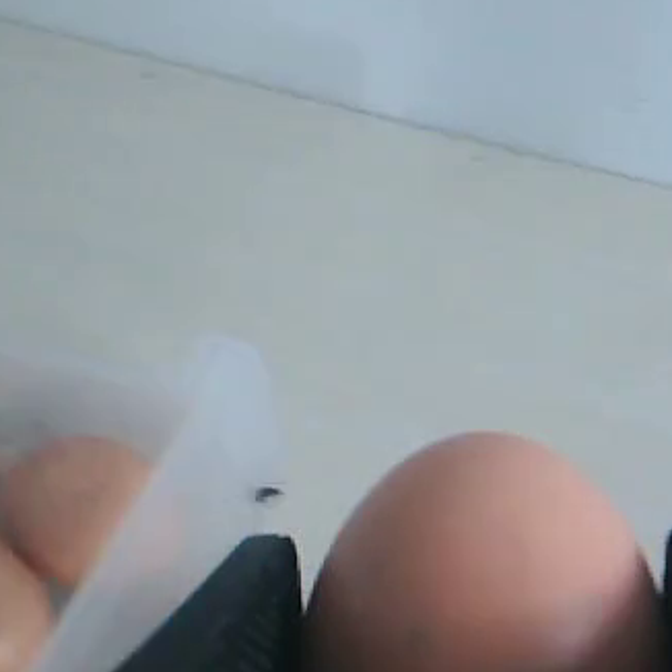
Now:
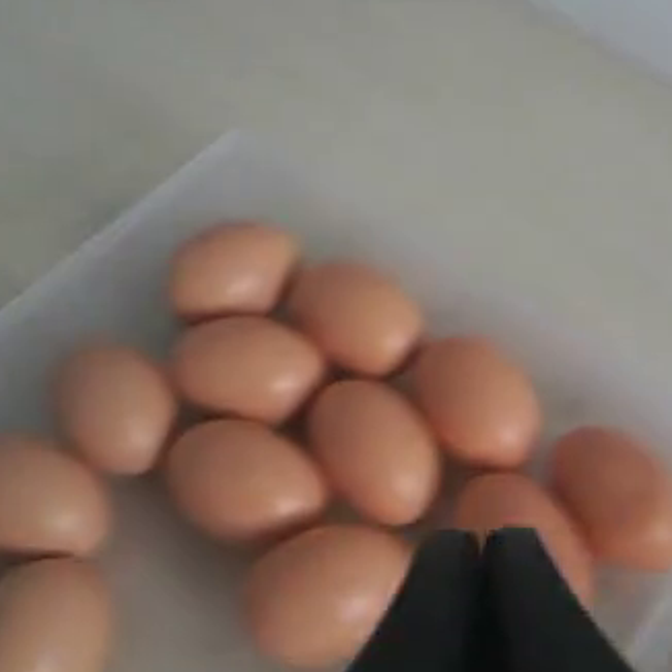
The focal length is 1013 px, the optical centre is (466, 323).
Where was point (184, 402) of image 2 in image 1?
out of view
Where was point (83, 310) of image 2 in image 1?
out of view
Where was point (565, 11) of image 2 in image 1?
[40, 37]
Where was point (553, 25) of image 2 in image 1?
[29, 55]
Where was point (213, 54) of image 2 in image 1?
out of view
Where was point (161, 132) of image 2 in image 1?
out of view
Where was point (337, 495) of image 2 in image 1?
out of view
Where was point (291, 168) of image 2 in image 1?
out of view
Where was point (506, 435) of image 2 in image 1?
out of view
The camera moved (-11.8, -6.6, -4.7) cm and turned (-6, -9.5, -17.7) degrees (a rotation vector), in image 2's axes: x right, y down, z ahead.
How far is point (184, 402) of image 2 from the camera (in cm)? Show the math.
Same point in image 1: out of view, so can't triangulate
Estimated depth ~ 37.5 cm
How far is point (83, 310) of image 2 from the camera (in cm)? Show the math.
Same point in image 1: out of view, so can't triangulate
Estimated depth ~ 42.0 cm
